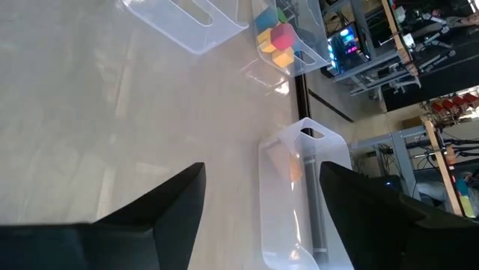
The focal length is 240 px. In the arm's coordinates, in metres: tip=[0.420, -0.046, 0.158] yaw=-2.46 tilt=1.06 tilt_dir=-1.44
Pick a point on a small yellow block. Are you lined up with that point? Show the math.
Small yellow block: at (283, 56)
Where the gripper would land, going straight down: (124, 218)
Offset right in the picture: about 0.205 m
Offset up in the picture: about 0.301 m
Picture right, in the arm's axes = (cos(yaw), sin(yaw)) = (cos(-2.46), sin(-2.46)) = (-0.777, -0.630)
Picture up, in the arm's axes = (-sin(yaw), cos(yaw)) = (0.630, -0.777)
Move = offset right * picture right + offset up * picture up = 0.205 * (-0.777, -0.630) + 0.301 * (0.630, -0.777) = (0.030, -0.363) m
Goal = tip + move = (0.420, -0.046) + (0.030, -0.363) = (0.450, -0.409) m
Length of the move = sqrt(0.030^2 + (-0.363)^2) = 0.364 m
Lined up (within 0.02 m)? 0.364 >= 0.02, so no
